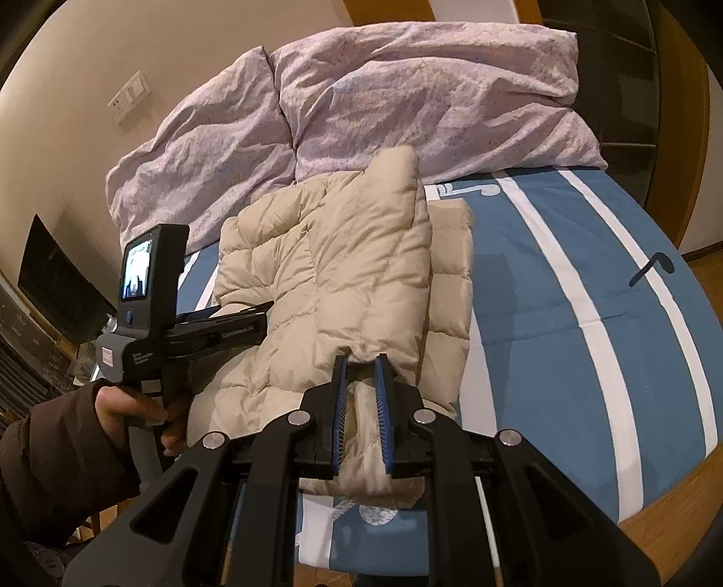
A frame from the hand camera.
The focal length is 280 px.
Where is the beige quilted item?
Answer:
On the blue and white striped cover
Depth to the surface at (415, 466), please. Measure in cm. Number only.
Answer:
6.2
Estimate the distance between the camera and the surface at (530, 259). Measure in cm. Number only.
Answer:
27.4
Figure out whether the blue striped bedcover at (588, 294) or the surface at (356, 388) is nearer the camera.
Answer:
surface at (356, 388)
Compute the depth of the pillows at (407, 104) in camera coordinates. Measure in cm. Number only.
Answer:
35.5
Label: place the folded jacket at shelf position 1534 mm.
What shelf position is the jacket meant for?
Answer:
1534 mm
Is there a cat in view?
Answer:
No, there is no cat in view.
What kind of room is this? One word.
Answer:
Bedroom
